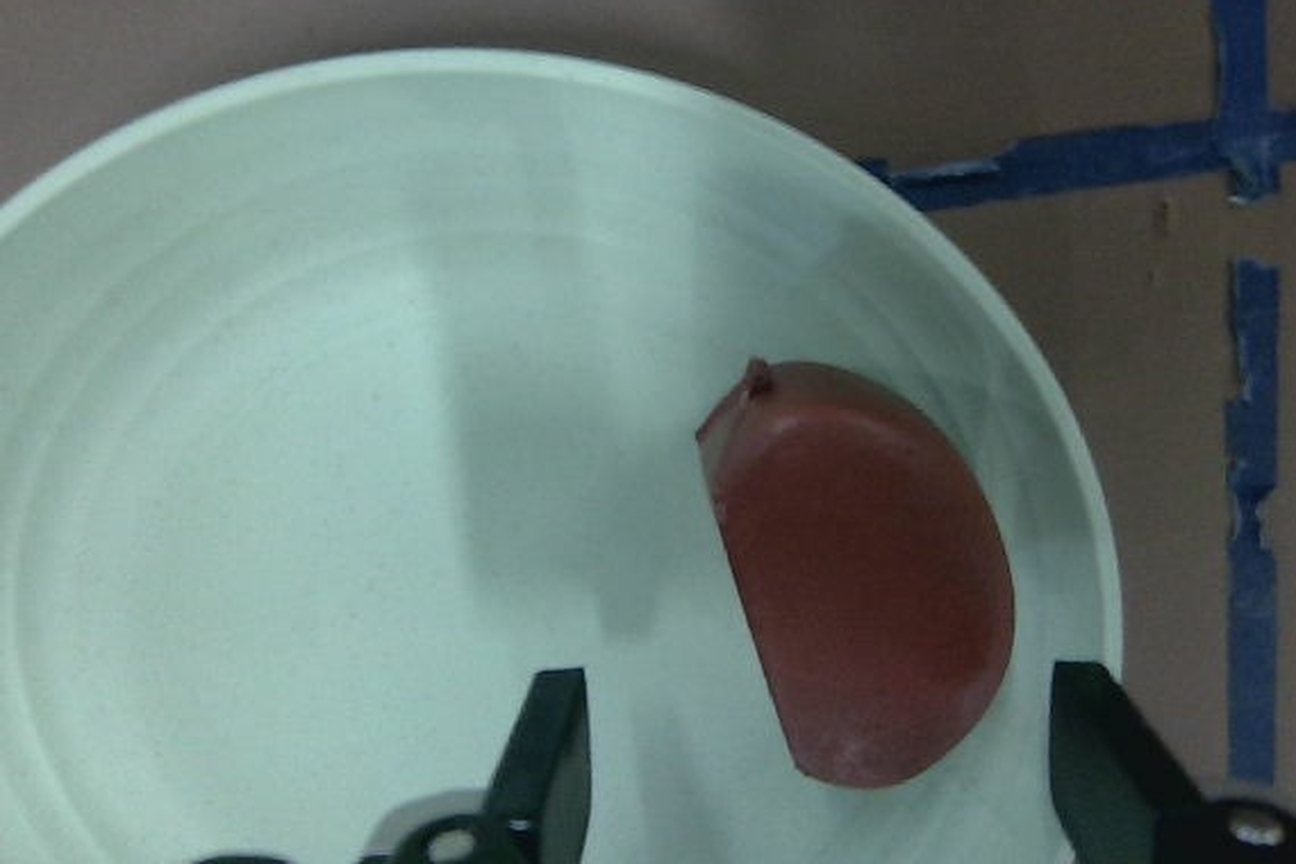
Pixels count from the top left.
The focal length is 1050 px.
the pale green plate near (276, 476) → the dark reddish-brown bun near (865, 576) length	97 millimetres
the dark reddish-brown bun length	63 millimetres
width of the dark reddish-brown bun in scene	38 millimetres
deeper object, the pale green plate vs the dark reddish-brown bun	the pale green plate
